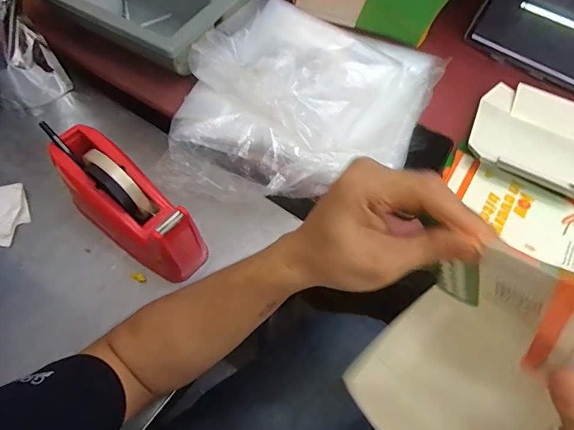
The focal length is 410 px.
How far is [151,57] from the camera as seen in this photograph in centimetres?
63.2

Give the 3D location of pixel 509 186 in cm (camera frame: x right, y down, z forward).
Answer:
(29.2, -3.8, 54.8)

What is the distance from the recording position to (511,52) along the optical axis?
2.260 ft

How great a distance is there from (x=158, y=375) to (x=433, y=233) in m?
0.26

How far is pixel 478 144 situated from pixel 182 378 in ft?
1.66

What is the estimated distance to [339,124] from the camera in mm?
552

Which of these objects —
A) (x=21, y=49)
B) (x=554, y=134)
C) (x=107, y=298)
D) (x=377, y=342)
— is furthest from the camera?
(x=554, y=134)

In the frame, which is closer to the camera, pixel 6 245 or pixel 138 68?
pixel 6 245

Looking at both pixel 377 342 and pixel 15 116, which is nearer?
pixel 377 342

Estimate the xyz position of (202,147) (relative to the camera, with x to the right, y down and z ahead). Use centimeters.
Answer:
(-11.1, -8.8, 53.2)

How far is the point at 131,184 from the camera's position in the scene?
451 millimetres

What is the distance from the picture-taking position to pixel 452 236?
21.9 cm

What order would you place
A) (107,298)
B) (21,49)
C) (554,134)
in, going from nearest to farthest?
(107,298) → (21,49) → (554,134)

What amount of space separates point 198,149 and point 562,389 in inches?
17.58

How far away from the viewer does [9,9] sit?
0.50m

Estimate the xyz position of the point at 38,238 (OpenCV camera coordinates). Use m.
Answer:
(-0.316, 0.031, 0.509)

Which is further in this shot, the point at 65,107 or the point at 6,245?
the point at 65,107

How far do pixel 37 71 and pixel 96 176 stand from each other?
0.26 m

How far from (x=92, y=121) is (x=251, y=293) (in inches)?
20.26

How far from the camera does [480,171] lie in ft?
1.82

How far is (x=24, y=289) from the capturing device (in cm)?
48.2

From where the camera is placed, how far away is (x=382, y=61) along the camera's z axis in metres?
0.63

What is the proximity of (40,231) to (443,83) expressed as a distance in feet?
1.99
